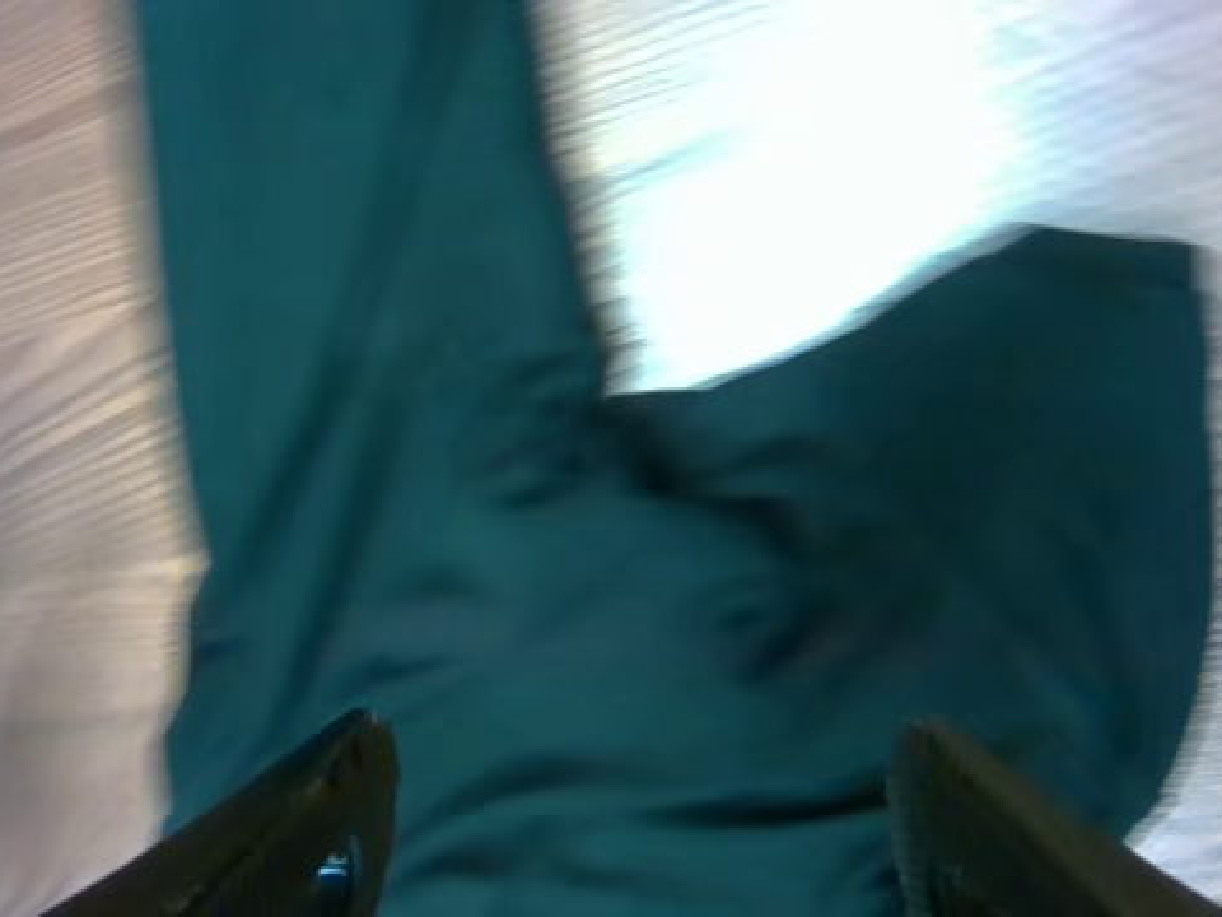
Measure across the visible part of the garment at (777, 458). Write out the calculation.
True span ≈ 40.1 cm
Opposite edges: (189, 458), (1207, 458)
Span in pixels = 1207 - 189 = 1018 px
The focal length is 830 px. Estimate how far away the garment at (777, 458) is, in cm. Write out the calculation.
Depth = focal length · true span / span in pixels = 830 · 40.1 / 1018 = 32.7 cm
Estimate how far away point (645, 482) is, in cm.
31.6
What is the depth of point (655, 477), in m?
0.314
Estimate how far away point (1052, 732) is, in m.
0.290
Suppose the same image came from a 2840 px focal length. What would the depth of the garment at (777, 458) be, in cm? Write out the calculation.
Depth = focal length · true span / span in pixels = 2840 · 40.1 / 1018 = 111.9 cm
